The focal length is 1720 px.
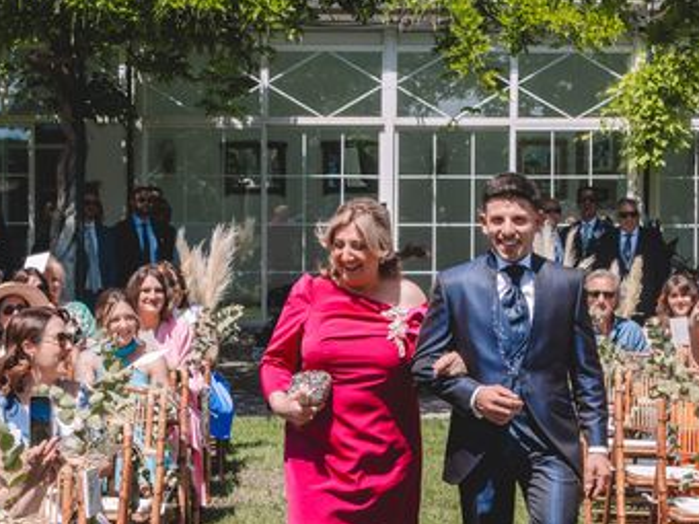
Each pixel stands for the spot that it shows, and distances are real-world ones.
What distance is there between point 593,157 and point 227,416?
29.3 feet

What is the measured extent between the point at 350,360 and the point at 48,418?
1264 millimetres

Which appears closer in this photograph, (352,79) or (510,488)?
(510,488)

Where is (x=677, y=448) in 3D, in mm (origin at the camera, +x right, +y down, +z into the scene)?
(1696, 967, 8853)

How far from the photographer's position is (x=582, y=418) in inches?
256

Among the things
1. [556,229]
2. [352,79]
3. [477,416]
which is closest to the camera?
[477,416]

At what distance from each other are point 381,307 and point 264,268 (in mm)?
13278

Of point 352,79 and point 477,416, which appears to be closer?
point 477,416

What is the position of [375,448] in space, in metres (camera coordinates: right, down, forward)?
(0.10, 0.73, 6.72)

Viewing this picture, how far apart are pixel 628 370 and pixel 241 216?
35.5 feet

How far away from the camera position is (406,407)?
6847 millimetres

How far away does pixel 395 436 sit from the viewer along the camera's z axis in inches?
266

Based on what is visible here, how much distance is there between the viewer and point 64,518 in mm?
5951

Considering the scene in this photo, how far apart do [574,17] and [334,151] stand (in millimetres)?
4995

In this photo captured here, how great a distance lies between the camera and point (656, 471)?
8225 mm

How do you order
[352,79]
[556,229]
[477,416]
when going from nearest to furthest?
1. [477,416]
2. [556,229]
3. [352,79]

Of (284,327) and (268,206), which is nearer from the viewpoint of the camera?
(284,327)

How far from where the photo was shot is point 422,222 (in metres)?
20.2

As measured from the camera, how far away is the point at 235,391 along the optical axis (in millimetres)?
17721

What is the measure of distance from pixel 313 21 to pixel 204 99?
314 centimetres

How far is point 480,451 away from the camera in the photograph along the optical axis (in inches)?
258

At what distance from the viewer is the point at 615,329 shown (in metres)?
12.0

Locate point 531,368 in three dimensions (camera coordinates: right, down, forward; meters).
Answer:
(0.69, 0.40, 6.47)
